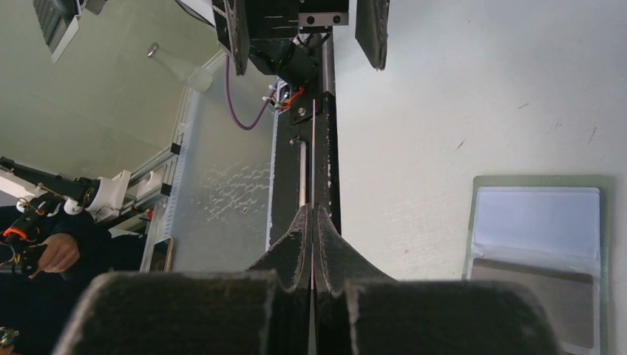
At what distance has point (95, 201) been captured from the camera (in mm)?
920

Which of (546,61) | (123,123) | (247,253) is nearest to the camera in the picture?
(546,61)

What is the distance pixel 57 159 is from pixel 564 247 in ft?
6.66

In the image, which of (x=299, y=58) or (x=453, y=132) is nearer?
(x=453, y=132)

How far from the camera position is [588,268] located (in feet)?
0.81

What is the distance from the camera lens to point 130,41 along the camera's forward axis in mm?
1483

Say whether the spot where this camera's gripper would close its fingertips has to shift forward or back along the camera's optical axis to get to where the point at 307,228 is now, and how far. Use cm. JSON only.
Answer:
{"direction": "back", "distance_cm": 3.7}

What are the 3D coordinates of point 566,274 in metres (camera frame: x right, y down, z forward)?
(0.200, 0.077, 0.252)

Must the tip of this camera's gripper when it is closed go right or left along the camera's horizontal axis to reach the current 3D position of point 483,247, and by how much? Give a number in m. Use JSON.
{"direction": "right", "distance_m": 0.161}

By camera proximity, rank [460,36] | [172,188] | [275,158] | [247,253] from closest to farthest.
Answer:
1. [460,36]
2. [247,253]
3. [275,158]
4. [172,188]

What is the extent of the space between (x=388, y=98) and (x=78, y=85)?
62.41 inches

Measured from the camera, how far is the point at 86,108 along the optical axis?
4.946 ft

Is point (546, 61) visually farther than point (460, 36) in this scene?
No

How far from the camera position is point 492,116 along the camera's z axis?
0.35 m

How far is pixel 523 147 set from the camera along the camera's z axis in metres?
0.31

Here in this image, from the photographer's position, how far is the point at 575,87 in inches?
11.90

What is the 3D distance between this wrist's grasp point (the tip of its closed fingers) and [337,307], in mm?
106

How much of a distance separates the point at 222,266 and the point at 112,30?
1427 mm

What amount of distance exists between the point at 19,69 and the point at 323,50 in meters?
1.48

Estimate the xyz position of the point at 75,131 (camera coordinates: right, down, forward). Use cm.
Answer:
(-118.0, -22.7, 154.2)

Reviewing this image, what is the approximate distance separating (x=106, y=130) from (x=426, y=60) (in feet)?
5.50

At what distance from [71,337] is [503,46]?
446mm

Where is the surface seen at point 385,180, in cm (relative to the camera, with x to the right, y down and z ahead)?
(8.8, 0.4, 40.6)

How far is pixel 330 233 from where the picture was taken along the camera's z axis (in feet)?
0.36

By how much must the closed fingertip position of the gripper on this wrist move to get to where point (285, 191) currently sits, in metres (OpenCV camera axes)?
(-0.048, 0.006, 0.367)

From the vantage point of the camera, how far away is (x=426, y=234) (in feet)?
1.13

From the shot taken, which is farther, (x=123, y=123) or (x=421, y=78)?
(x=123, y=123)
